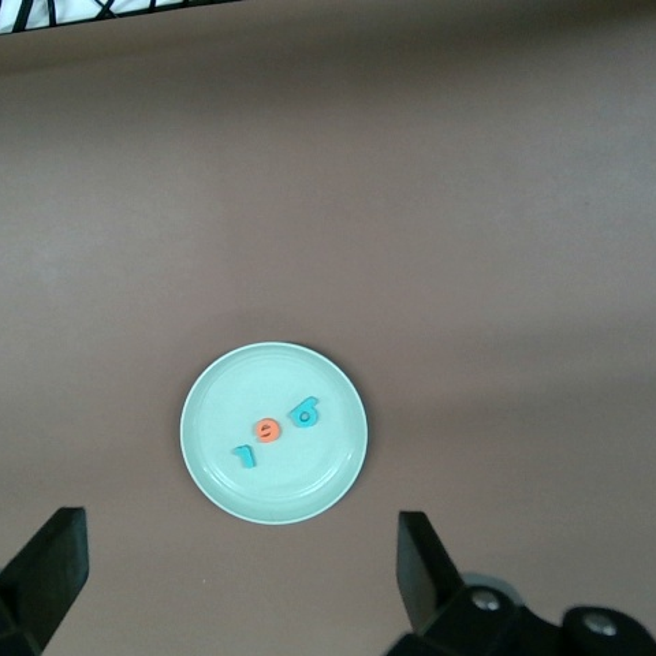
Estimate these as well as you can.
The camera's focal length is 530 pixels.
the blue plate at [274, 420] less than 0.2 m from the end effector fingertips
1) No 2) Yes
1) No
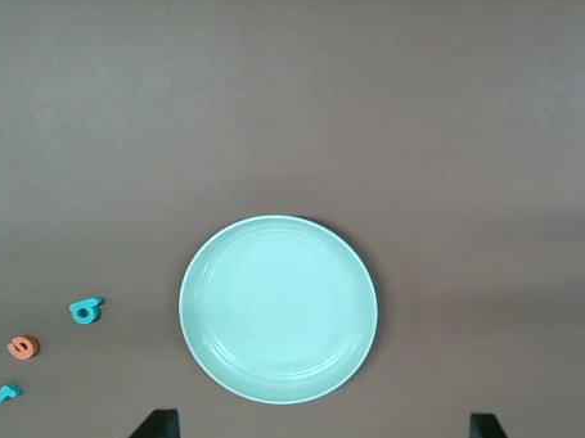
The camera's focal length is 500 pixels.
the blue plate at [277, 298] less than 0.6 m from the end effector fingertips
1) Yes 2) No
1) Yes
